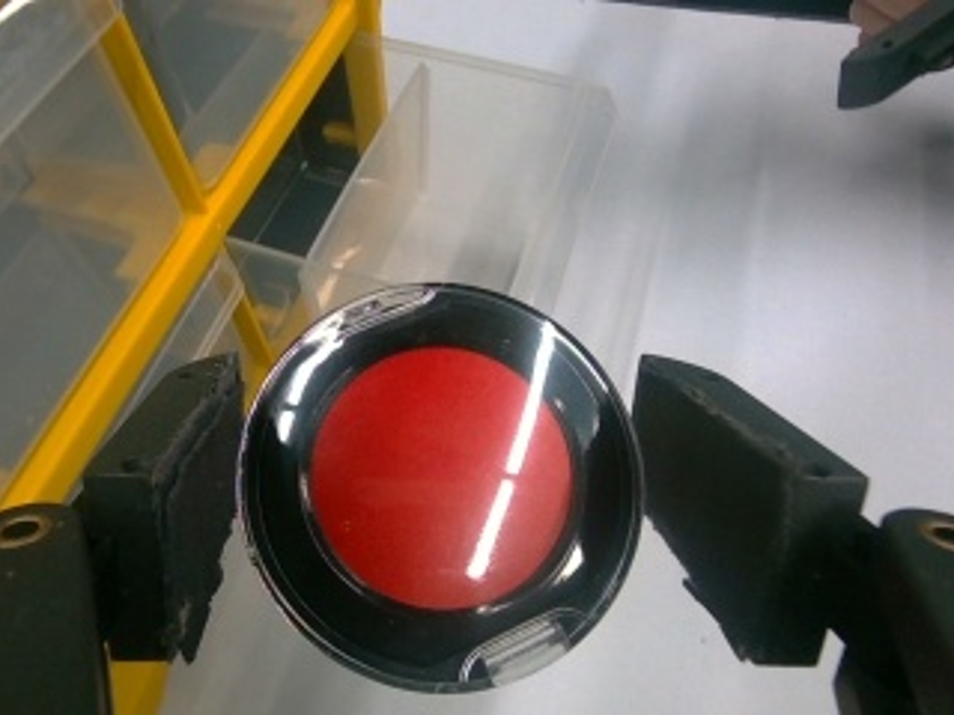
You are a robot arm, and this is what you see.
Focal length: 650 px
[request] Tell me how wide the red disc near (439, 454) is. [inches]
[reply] 1.3 inches
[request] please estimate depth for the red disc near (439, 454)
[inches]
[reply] 3.3 inches
